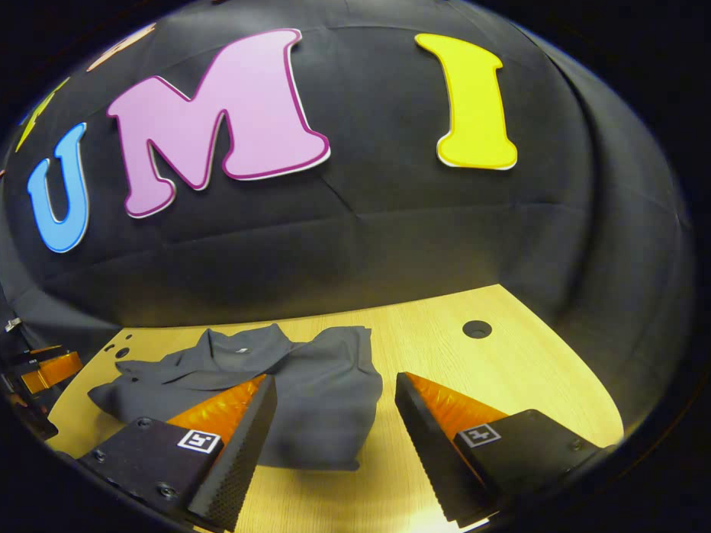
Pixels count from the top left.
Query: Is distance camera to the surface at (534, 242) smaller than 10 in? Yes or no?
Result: no
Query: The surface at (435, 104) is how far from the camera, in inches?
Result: 10.5 in
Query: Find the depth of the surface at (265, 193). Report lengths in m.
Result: 0.313 m
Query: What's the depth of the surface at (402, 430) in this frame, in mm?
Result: 221 mm
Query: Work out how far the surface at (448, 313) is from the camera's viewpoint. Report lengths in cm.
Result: 43.9 cm
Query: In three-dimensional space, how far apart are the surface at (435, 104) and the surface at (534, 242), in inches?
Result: 15.5 in
